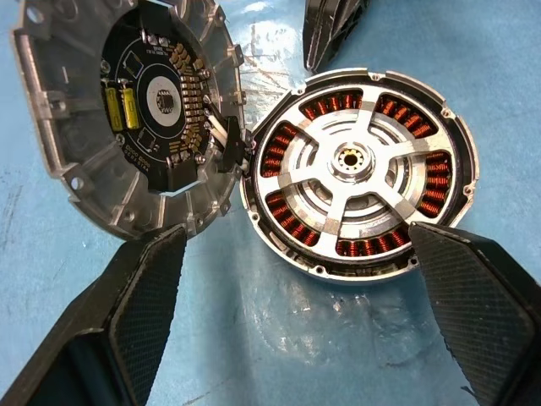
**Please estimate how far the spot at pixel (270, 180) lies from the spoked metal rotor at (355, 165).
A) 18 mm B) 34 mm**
B

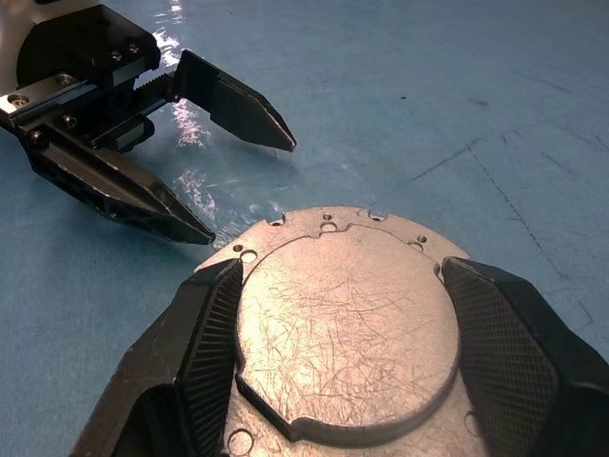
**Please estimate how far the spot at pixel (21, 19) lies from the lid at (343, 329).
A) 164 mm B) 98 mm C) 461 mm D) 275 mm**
A

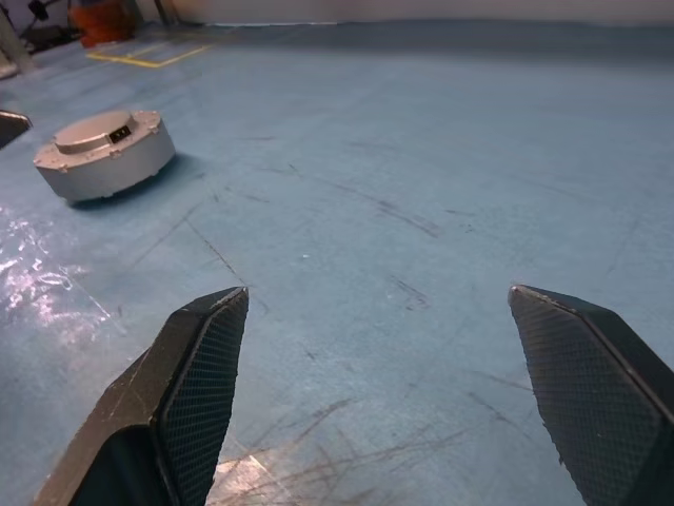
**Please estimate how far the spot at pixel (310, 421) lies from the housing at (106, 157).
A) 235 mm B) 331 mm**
A

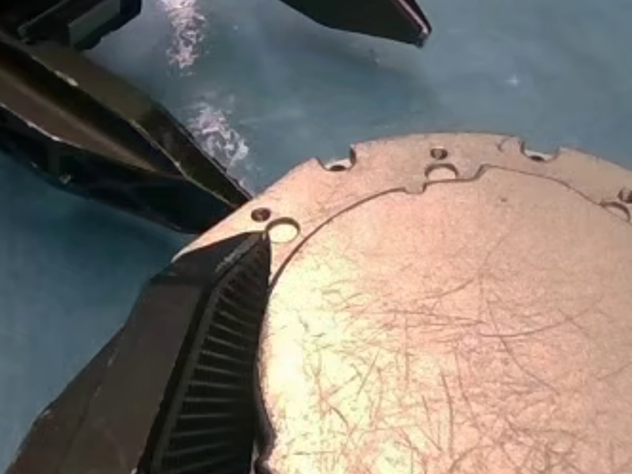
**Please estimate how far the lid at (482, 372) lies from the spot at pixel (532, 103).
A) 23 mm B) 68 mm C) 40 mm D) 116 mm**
D

